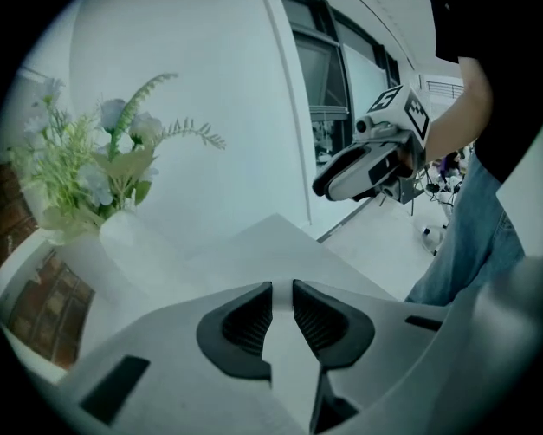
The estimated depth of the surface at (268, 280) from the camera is 22.3 cm.
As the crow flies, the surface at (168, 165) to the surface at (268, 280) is 54.3 cm.
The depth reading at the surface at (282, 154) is 64.7 cm.
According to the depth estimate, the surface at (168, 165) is 42.0 cm from the camera.
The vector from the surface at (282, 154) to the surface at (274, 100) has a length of 27.5 cm.
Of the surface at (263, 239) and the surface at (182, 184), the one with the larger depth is the surface at (182, 184).
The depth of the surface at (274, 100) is 49.7 cm.
